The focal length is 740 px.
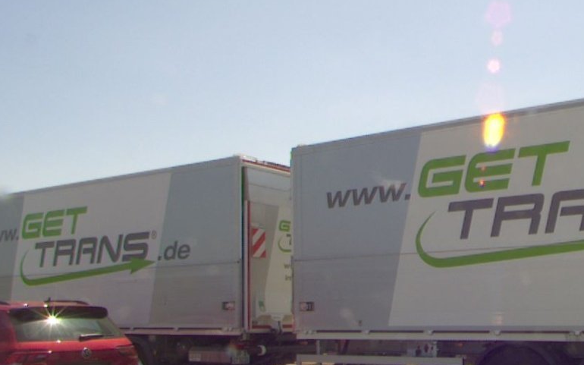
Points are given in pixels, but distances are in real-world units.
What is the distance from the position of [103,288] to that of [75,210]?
5.02 feet

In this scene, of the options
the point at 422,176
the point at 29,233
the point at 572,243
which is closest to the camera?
the point at 572,243

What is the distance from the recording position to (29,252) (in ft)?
48.7

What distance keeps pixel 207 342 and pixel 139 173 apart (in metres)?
2.81

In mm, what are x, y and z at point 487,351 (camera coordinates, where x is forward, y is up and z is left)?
(8614, -1929, -2322)

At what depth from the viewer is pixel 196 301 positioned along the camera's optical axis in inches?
457

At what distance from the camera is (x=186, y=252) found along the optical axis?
12.0 metres

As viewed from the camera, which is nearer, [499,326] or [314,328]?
[499,326]

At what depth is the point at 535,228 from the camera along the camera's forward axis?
7859 millimetres

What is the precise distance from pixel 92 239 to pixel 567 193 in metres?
8.70

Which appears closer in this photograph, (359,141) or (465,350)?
(465,350)

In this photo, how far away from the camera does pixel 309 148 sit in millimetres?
10307

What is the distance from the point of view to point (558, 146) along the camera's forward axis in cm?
781

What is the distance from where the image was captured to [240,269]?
36.0 feet

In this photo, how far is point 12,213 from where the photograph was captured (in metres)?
15.4

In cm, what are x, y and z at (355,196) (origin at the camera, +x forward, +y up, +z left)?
(973, -15, -82)

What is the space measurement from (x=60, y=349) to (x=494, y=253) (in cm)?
502

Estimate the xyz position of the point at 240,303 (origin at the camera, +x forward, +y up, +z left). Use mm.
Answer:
(11078, -1679, 734)

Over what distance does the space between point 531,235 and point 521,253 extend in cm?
21

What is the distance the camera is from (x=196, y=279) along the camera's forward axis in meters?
11.6

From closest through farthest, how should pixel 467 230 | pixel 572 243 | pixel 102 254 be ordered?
pixel 572 243 → pixel 467 230 → pixel 102 254

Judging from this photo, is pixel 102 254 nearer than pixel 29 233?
Yes

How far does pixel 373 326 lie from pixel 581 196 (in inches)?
123
